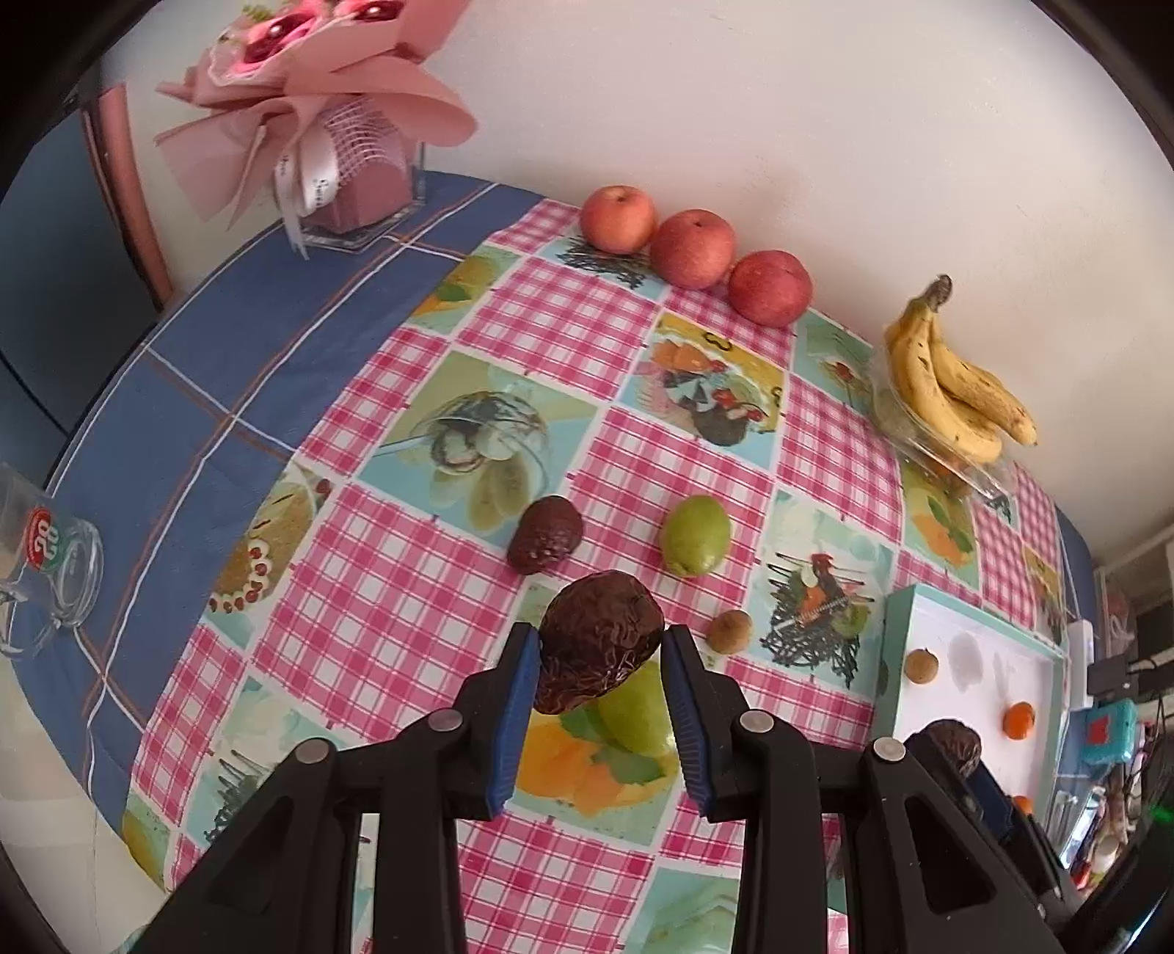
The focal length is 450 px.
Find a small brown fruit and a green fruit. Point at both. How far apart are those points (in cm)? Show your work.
Small brown fruit: pixel (731, 632), depth ≈ 22.8 cm
Green fruit: pixel (695, 534), depth ≈ 23.2 cm
Offset across the image ≈ 5.6 cm
Depth offset = 23.2 - 22.8 = 0.4 cm
Straight-line distance = √(offset across the image² + depth offset²) = √(5.6² + 0.4²) = 5.6 cm
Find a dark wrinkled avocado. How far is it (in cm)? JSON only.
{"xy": [599, 641], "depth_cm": 12.0}
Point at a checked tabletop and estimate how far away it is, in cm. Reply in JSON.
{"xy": [412, 588], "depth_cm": 22.4}
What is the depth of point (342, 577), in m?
0.217
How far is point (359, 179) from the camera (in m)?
0.265
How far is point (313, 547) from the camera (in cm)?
22.0
